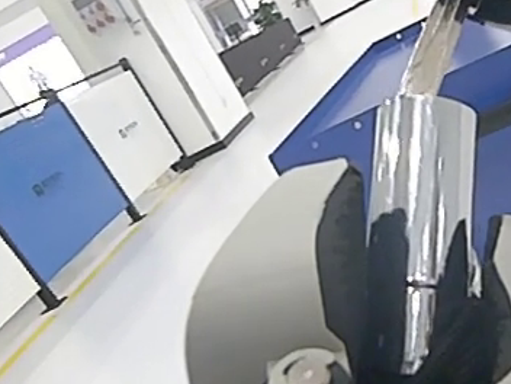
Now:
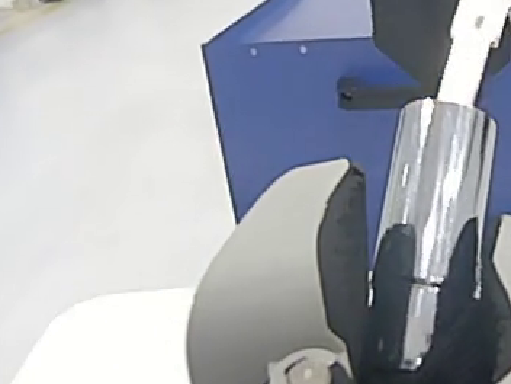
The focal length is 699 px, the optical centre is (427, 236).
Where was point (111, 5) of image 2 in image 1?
[234, 152]
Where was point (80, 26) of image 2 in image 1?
[215, 180]
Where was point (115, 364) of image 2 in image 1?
out of view
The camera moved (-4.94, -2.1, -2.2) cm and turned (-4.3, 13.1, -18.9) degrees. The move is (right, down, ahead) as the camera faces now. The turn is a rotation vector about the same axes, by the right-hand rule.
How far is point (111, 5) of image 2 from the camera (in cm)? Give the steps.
Match in image 1: (234, 152)
Lens distortion: too large to triangulate
Estimated depth ≈ 538.9 cm
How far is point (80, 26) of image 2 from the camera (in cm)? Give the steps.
Match in image 1: (215, 180)
Lens distortion: too large to triangulate
Estimated depth ≈ 478.4 cm
